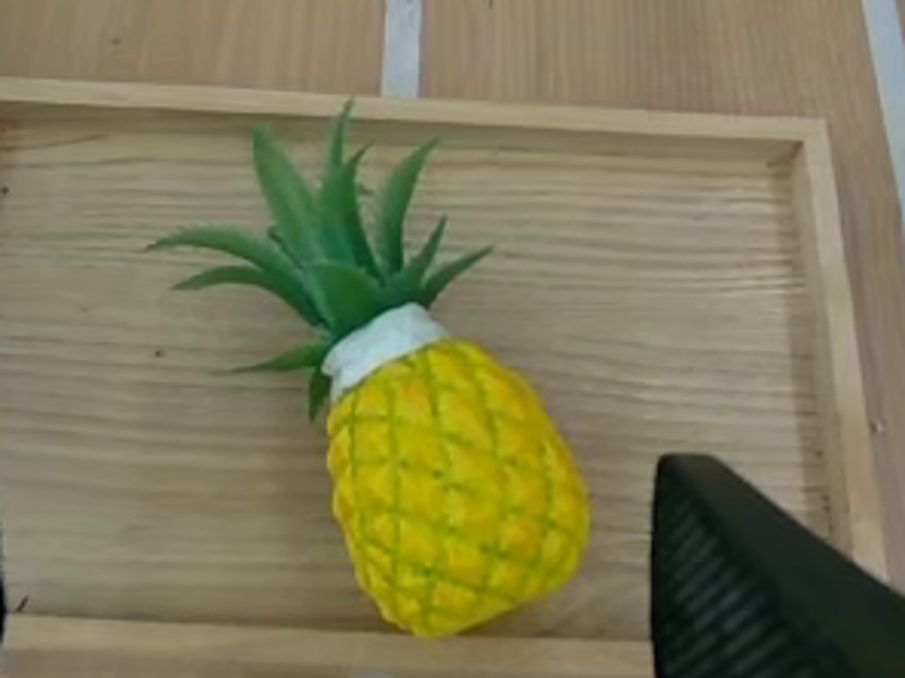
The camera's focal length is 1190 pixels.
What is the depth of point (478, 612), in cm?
26.5
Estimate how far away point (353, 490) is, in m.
0.275
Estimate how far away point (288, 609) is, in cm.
30.6
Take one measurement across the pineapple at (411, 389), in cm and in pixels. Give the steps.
Real span ~ 13.3 cm
Edges: (253, 132), (538, 596)
Span in the image = sqrt((538 - 253)**2 + (596 - 132)**2) = 545 px
